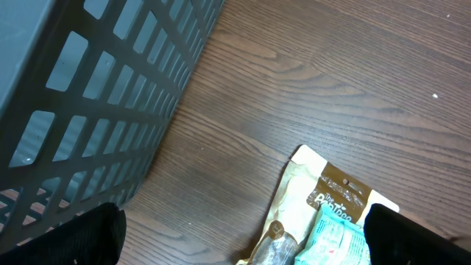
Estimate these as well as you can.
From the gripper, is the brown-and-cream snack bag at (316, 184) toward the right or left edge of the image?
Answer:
Right.
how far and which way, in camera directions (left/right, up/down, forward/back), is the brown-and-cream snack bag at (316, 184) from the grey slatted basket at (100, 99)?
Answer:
Right by 0.186 m, down by 0.087 m and forward by 0.165 m.
